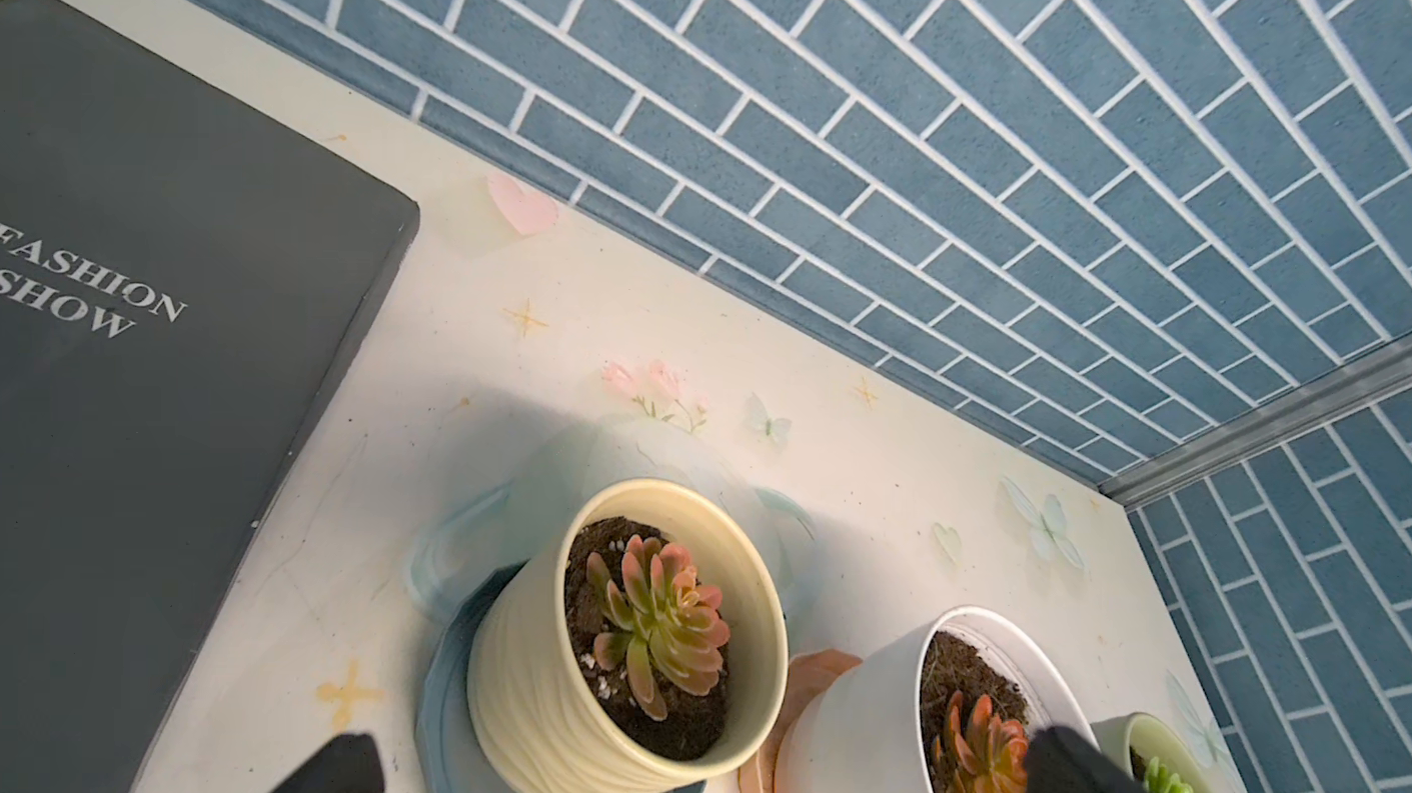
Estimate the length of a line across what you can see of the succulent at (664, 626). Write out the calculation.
True size ~ 4.2 cm
Edge pixels: (615, 630), (724, 622)
Size in the image = sqrt((724 - 615)**2 + (630 - 622)**2) = 109 px
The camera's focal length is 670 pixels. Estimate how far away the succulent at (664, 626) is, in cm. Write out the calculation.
Distance = focal length * true size / size in the image = 670 * 4.2 / 109 = 25.8 cm
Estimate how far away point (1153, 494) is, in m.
0.84
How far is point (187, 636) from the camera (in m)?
0.22
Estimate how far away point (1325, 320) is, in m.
0.64
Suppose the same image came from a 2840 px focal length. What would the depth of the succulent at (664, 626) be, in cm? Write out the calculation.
Distance = focal length * true size / size in the image = 2840 * 4.2 / 109 = 109.4 cm
